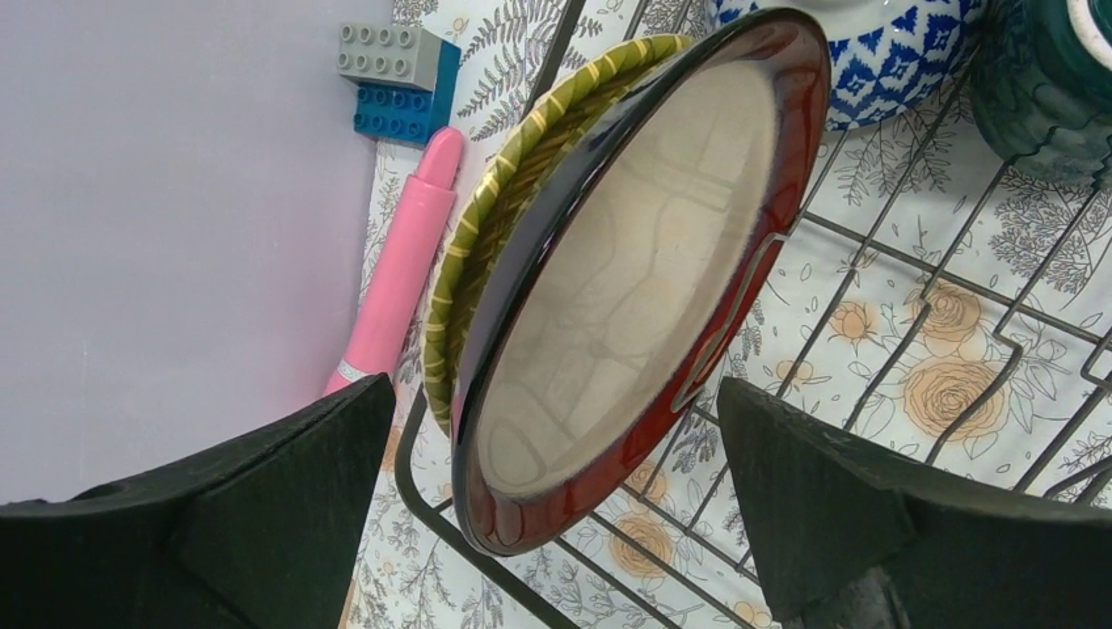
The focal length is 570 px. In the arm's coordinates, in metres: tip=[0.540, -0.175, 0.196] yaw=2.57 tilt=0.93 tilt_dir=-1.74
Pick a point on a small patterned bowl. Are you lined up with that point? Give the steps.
Small patterned bowl: at (901, 39)
Going straight down, the gripper lands at: (550, 391)
Offset right in the picture ≈ 0.085 m
Offset up in the picture ≈ 0.118 m
Picture right, in the arm's axes = (cos(yaw), sin(yaw)) = (cos(2.57), sin(2.57)) = (-0.841, 0.541)
Picture up, in the arm's axes = (-sin(yaw), cos(yaw)) = (-0.541, -0.841)
Move = offset right × picture right + offset up × picture up = 0.085 × (-0.841, 0.541) + 0.118 × (-0.541, -0.841) = (-0.135, -0.053) m
Target = tip + move = (0.540, -0.175) + (-0.135, -0.053) = (0.405, -0.228) m
Length of the move = √((-0.135)² + (-0.053)²) = 0.145 m
Lined up (within 0.02 m)? 0.145 ≥ 0.02, so no
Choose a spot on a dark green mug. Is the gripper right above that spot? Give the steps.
Dark green mug: at (1040, 81)
Going straight down, the gripper lands at: (550, 391)
Offset right in the picture ≈ 0.117 m
Offset up in the picture ≈ 0.087 m
Picture right, in the arm's axes = (cos(yaw), sin(yaw)) = (cos(2.57), sin(2.57)) = (-0.841, 0.541)
Picture up, in the arm's axes = (-sin(yaw), cos(yaw)) = (-0.541, -0.841)
Move = offset right × picture right + offset up × picture up = 0.117 × (-0.841, 0.541) + 0.087 × (-0.541, -0.841) = (-0.145, -0.010) m
Target = tip + move = (0.540, -0.175) + (-0.145, -0.010) = (0.395, -0.185) m
Length of the move = √((-0.145)² + (-0.010)²) = 0.145 m
Lined up (within 0.02 m)? 0.145 ≥ 0.02, so no
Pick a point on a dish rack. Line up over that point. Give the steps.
Dish rack: at (1086, 481)
Going straight down, the gripper lands at: (550, 391)
Offset right in the picture ≈ 0.161 m
Offset up in the picture ≈ -0.054 m
Picture right, in the arm's axes = (cos(yaw), sin(yaw)) = (cos(2.57), sin(2.57)) = (-0.841, 0.541)
Picture up, in the arm's axes = (-sin(yaw), cos(yaw)) = (-0.541, -0.841)
Move = offset right × picture right + offset up × picture up = 0.161 × (-0.841, 0.541) + (-0.054) × (-0.541, -0.841) = (-0.106, 0.133) m
Target = tip + move = (0.540, -0.175) + (-0.106, 0.133) = (0.434, -0.042) m
Length of the move = √((-0.106)² + 0.133²) = 0.170 m
Lined up before the move (within 0.02 m)? 0.170 ≥ 0.02, so no
